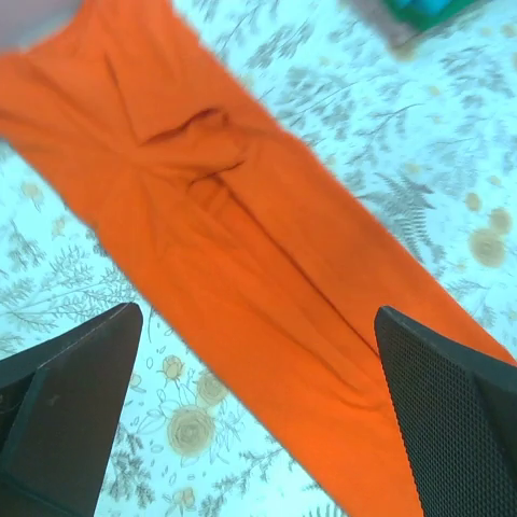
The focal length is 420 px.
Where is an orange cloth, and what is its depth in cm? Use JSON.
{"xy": [218, 212], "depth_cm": 40.3}
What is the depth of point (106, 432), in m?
0.12
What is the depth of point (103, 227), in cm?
38.2
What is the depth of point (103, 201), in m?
0.39
